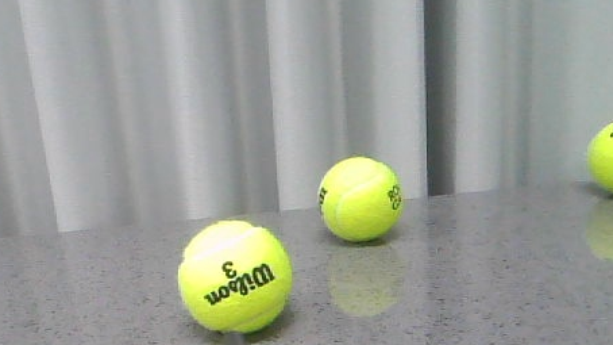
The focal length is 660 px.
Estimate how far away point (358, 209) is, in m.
0.515
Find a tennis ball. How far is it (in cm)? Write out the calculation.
Pixel: (235, 269)
Edge pixels: (178, 276), (290, 276)
Size in pixels = 290 - 178 = 112 px
True size: about 6.6 cm
Depth = focal length * true size / size in pixels = 660 * 6.6 / 112 = 38.9 cm
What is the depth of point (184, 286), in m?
0.387
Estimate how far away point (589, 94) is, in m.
0.641
